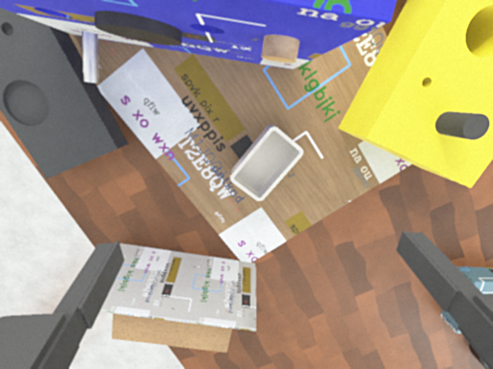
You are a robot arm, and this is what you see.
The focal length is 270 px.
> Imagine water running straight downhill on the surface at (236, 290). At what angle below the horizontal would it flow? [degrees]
77
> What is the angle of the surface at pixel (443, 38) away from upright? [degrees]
90
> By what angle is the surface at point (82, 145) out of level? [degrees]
0
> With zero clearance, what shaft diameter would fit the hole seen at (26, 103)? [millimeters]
41
